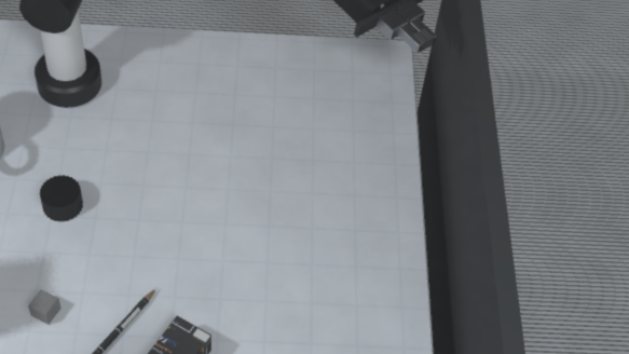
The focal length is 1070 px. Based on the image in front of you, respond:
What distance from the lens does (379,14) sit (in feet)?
3.968

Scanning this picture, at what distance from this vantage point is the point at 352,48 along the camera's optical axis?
1449 millimetres

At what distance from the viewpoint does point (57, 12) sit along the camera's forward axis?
4.009 feet

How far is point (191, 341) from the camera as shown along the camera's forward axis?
1.124 meters

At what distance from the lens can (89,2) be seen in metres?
2.389

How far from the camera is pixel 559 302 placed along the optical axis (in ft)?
6.548

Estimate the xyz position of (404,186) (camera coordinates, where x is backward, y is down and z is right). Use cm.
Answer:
(-131.2, 1.1, 10.9)

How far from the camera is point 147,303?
118.3 cm

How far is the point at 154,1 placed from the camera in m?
2.405

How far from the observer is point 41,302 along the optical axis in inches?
45.39
